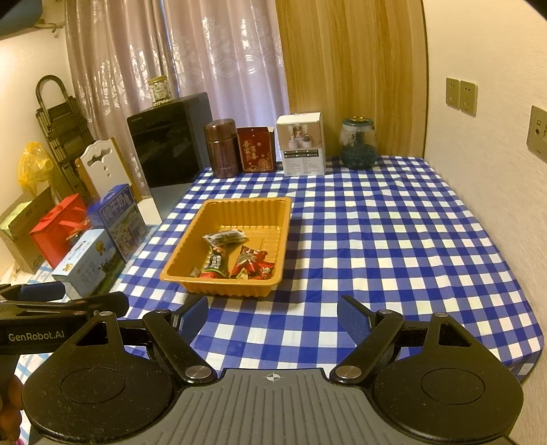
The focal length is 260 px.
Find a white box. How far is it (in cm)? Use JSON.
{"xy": [301, 133], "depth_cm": 72.4}
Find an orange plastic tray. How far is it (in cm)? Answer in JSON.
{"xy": [263, 218], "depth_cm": 61.1}
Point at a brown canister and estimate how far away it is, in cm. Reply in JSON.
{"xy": [221, 133], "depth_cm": 78.8}
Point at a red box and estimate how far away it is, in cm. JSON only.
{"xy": [61, 221], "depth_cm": 91.4}
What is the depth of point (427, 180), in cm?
69.3
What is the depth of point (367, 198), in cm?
65.6
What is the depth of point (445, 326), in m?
0.071
